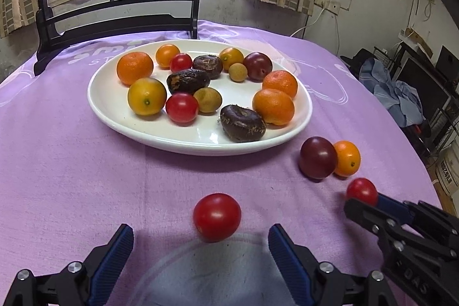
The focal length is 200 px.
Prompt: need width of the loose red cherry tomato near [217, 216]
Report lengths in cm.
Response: 3.0 centimeters

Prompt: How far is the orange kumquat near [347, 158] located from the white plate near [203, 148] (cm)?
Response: 14.2 centimeters

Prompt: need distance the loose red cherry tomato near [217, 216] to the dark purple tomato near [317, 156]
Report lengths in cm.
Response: 10.1 centimeters

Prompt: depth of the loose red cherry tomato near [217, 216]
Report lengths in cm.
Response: 11.7 centimeters

